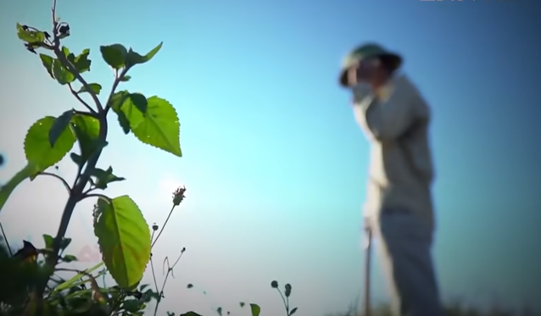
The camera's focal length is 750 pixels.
Question: longest dimension the person's wide-brimmed hat at pixel (366, 54)
1. 64 centimeters
2. 29 centimeters
3. 13 centimeters
4. 6 centimeters
Answer: 2

Question: Depth to the light colored jacket at pixel (396, 147), please.
1. 253 centimeters
2. 368 centimeters
3. 537 centimeters
4. 783 centimeters
Answer: 2

